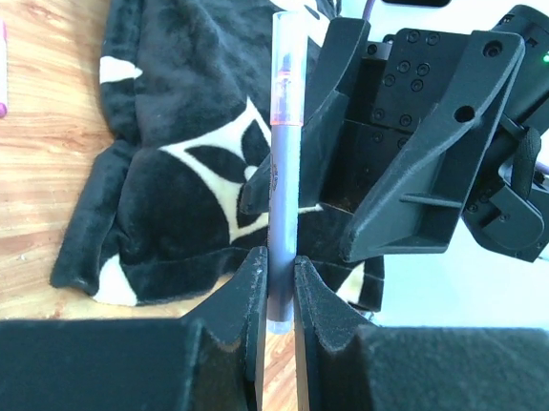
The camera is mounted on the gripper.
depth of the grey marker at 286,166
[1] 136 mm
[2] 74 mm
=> 1
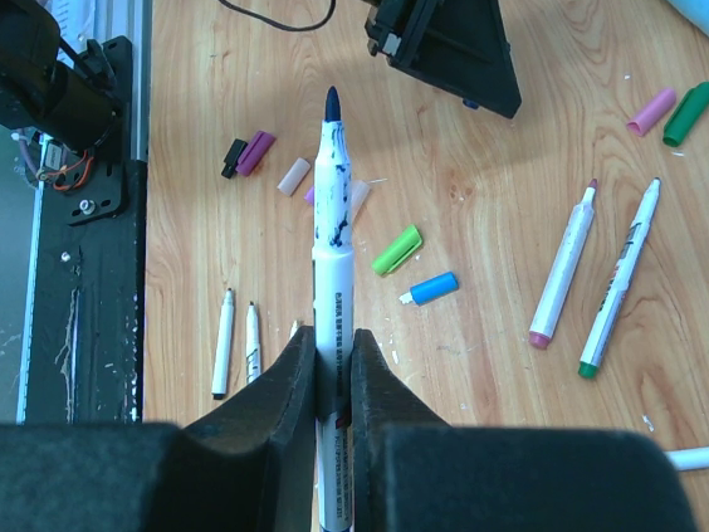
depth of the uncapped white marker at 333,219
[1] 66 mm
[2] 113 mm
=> 2
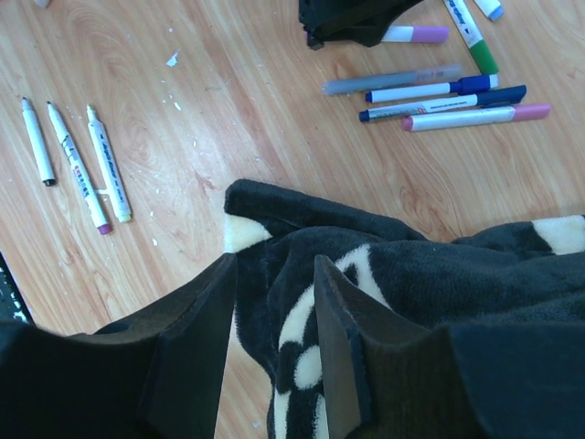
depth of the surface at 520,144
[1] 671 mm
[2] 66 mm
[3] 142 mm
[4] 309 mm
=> 4
